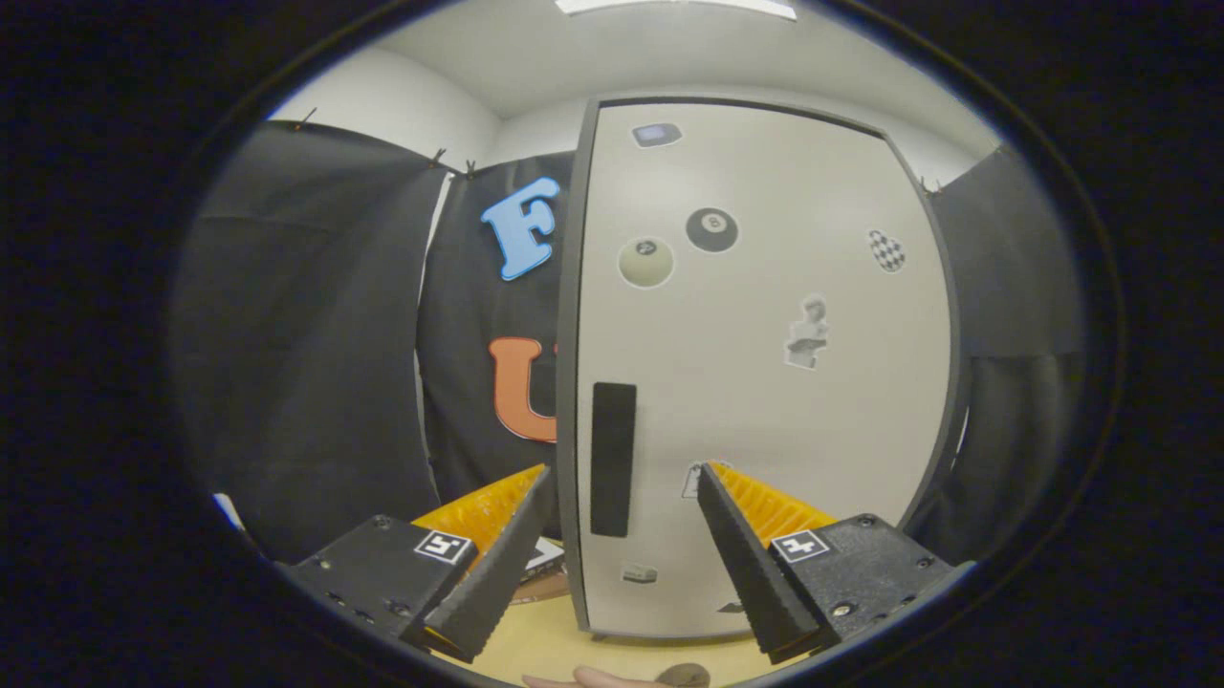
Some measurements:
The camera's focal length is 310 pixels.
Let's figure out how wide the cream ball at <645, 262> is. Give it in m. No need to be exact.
Width-wise, the cream ball at <645, 262> comes in at 0.04 m.
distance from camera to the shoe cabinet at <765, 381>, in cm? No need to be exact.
Looking through the camera, the shoe cabinet at <765, 381> is about 22 cm away.
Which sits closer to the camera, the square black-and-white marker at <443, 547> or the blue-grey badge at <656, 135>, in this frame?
Between the square black-and-white marker at <443, 547> and the blue-grey badge at <656, 135>, the one closer to the camera is the square black-and-white marker.
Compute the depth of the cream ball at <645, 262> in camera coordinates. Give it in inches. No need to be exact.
The cream ball at <645, 262> has a depth from the camera of 10 in.
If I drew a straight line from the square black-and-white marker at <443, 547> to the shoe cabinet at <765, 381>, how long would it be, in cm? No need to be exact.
The distance separating the square black-and-white marker at <443, 547> and the shoe cabinet at <765, 381> is roughly 23 cm.
